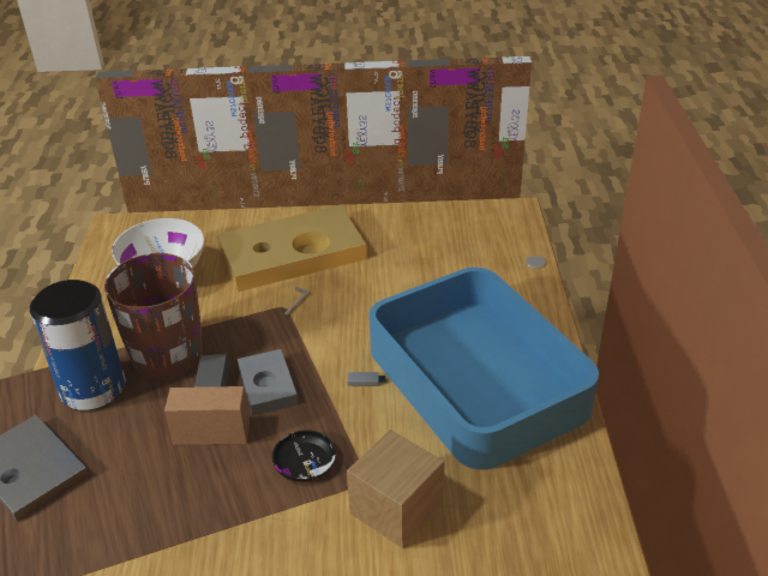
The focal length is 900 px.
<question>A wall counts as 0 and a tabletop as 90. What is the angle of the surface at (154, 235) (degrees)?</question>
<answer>28°.</answer>
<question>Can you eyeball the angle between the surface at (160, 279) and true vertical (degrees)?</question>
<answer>3°.</answer>
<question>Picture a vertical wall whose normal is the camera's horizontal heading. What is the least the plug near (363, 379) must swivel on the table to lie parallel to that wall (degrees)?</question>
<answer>1°.</answer>
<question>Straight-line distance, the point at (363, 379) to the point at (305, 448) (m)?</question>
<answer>0.102 m.</answer>
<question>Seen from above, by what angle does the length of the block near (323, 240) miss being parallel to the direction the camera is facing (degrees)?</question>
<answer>70°.</answer>
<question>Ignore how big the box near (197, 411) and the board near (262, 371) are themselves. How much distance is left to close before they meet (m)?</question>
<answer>0.008 m.</answer>
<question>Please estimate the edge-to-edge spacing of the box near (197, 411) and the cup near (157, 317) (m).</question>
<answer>0.058 m.</answer>
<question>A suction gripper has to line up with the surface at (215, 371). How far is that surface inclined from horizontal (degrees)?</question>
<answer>1°.</answer>
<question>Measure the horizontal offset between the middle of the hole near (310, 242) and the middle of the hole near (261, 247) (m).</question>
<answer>0.059 m.</answer>
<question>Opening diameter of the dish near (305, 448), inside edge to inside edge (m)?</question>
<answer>0.056 m.</answer>
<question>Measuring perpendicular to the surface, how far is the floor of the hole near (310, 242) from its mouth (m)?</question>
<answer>0.018 m.</answer>
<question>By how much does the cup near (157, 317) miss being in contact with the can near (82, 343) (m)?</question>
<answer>0.006 m.</answer>
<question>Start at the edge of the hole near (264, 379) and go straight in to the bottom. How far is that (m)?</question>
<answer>0.008 m.</answer>
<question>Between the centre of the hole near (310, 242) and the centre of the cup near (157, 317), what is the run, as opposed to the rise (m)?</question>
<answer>0.223 m.</answer>
